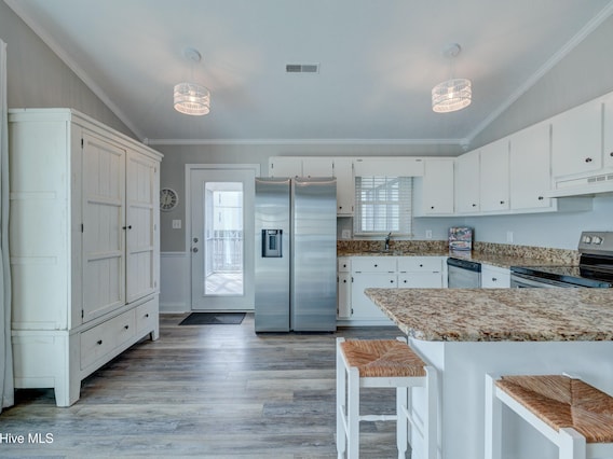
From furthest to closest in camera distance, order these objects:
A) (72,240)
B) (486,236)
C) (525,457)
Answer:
(486,236) → (72,240) → (525,457)

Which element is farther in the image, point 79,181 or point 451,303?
point 79,181

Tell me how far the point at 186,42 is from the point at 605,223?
3785 mm

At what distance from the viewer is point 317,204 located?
339cm

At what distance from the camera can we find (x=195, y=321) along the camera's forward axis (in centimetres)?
373

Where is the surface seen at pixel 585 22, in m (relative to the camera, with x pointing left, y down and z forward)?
(-2.28, -1.70, 2.45)

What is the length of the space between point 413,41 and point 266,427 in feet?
10.4

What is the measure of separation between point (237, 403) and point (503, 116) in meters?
3.99

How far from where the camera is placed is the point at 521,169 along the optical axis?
282 centimetres

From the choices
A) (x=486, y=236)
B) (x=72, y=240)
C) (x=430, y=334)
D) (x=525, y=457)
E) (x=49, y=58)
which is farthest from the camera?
(x=486, y=236)

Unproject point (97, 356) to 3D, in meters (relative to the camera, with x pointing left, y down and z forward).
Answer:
(1.61, 0.97, 2.23)

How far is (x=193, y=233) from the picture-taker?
4128 millimetres

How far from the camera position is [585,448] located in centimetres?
72

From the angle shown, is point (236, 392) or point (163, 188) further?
point (163, 188)

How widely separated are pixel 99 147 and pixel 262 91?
1.67 m

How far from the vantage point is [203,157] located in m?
4.11

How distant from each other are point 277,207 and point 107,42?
214 centimetres

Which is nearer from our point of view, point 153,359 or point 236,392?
point 236,392

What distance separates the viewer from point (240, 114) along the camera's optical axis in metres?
3.54

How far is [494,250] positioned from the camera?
3613 millimetres

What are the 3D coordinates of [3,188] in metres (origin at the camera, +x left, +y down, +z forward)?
(1.98, -0.27, 1.89)

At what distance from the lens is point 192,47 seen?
2.58 metres

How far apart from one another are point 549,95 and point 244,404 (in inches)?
151
